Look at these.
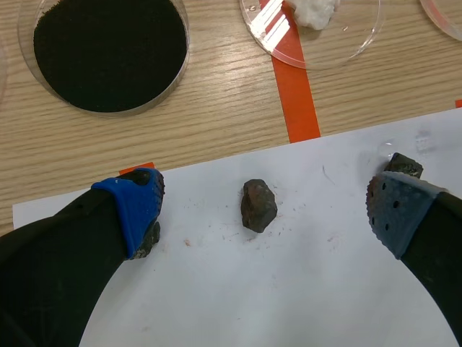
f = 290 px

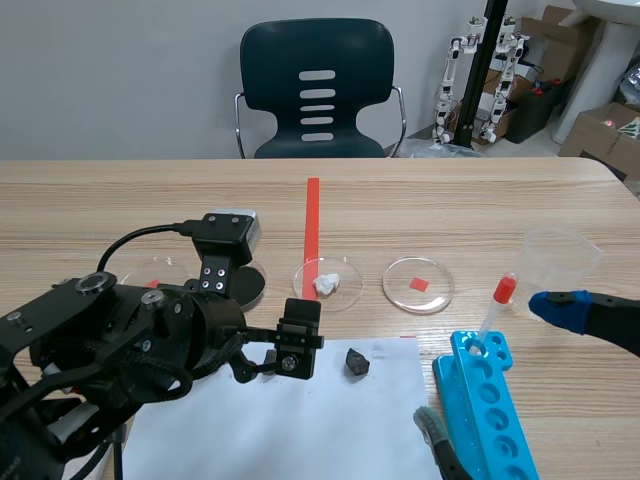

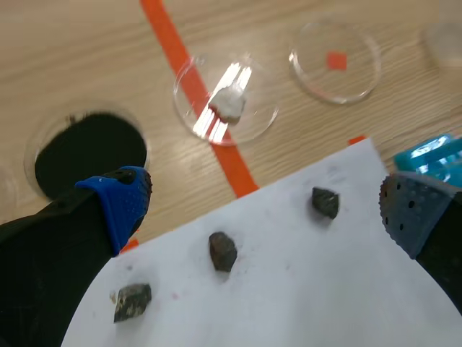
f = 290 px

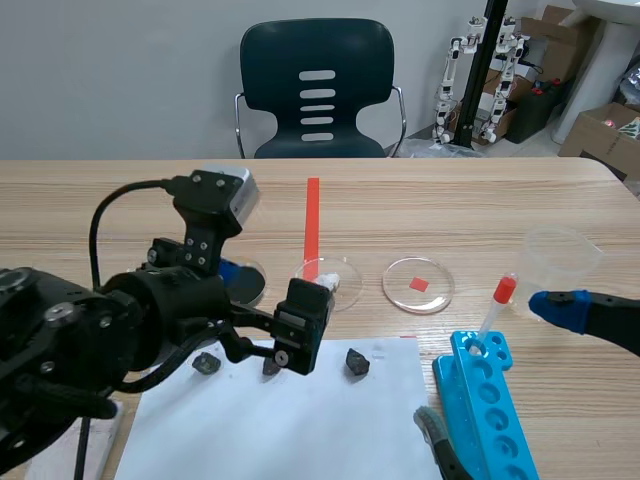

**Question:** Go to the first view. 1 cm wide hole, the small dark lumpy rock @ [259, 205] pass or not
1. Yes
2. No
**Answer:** 2

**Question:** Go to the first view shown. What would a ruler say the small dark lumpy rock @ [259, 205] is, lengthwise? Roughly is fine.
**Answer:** 3 cm

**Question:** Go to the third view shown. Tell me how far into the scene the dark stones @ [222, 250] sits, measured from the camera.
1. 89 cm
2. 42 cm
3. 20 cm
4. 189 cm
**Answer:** 3

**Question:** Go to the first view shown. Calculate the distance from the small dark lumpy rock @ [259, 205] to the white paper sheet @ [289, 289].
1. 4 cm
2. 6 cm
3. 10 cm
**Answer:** 2

